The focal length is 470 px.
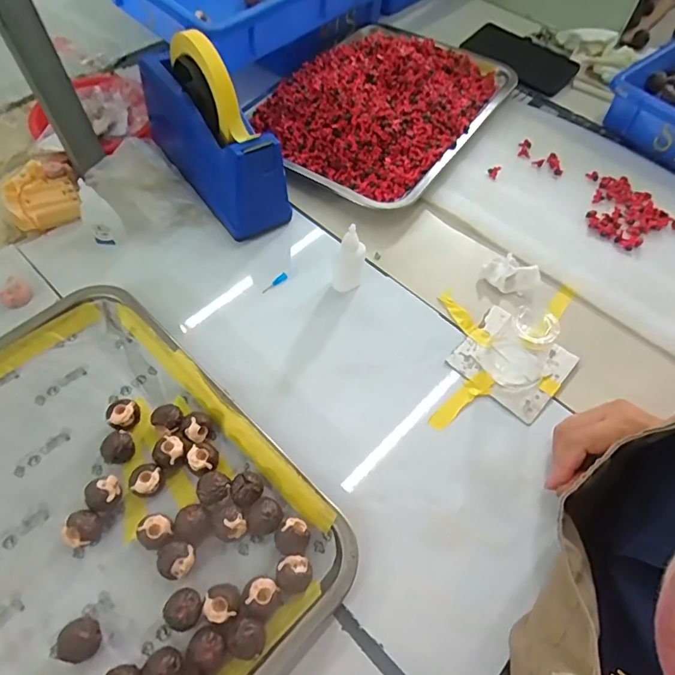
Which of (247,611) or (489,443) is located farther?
(489,443)

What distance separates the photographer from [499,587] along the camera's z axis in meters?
0.346

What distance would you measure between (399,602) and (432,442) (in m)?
0.123

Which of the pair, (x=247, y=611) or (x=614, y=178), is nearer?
(x=247, y=611)

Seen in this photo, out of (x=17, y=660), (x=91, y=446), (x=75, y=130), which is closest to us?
(x=17, y=660)

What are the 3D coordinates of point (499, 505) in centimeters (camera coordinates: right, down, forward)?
(13.0, 13.4, 37.6)

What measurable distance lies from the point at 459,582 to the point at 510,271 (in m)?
0.296

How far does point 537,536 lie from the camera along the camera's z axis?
36.3 cm

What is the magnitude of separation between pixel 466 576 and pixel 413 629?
0.055m

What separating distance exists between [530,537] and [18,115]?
0.771 m

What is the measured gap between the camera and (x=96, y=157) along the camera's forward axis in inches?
19.98

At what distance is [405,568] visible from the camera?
35.2 centimetres

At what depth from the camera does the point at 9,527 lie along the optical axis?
1.150ft

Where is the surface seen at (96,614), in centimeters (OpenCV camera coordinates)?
(-16.5, 18.9, 32.2)

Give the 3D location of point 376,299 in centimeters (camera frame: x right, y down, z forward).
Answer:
(3.9, -3.9, 47.7)

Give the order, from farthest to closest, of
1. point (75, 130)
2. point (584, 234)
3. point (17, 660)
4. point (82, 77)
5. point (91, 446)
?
1. point (82, 77)
2. point (584, 234)
3. point (75, 130)
4. point (91, 446)
5. point (17, 660)

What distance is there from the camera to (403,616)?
334mm

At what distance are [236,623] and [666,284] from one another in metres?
0.516

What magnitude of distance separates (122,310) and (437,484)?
322 mm

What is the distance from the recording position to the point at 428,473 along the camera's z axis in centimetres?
38.7

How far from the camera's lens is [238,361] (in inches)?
17.05

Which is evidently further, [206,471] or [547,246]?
[547,246]

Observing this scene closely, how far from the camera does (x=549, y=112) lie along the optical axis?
65.2cm
